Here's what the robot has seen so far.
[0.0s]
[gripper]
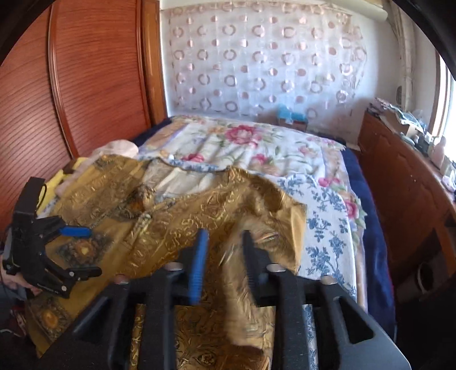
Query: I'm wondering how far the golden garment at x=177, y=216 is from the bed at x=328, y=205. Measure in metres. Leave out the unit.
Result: 0.27
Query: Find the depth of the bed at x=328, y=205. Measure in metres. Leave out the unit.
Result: 0.29
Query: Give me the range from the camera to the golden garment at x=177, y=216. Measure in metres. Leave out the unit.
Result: 0.27
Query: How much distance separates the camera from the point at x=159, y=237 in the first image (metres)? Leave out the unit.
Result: 0.23
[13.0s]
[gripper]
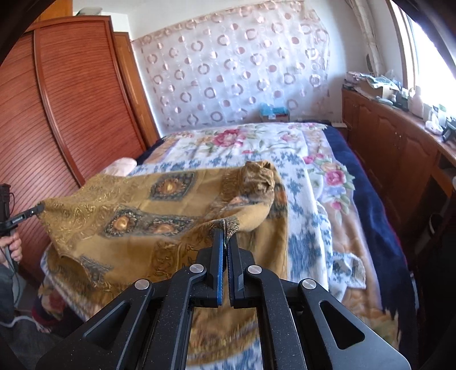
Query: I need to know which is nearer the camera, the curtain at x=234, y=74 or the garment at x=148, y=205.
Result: garment
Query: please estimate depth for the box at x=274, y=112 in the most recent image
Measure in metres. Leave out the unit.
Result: 1.74
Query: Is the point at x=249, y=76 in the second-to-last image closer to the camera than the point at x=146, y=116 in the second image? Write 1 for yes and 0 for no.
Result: 1
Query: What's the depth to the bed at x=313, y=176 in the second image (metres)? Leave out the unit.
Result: 0.73
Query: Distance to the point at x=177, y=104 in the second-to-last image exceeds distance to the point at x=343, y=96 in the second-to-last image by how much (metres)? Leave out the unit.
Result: 0.75
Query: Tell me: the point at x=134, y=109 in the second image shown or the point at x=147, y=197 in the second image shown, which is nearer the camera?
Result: point at x=147, y=197 in the second image shown
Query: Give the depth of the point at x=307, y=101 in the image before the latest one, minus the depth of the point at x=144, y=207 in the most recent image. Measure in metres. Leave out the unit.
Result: 1.22
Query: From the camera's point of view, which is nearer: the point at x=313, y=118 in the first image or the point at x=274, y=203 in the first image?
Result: point at x=274, y=203 in the first image
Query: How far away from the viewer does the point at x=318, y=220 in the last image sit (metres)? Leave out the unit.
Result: 0.24
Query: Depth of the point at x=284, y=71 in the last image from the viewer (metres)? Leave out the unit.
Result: 1.53
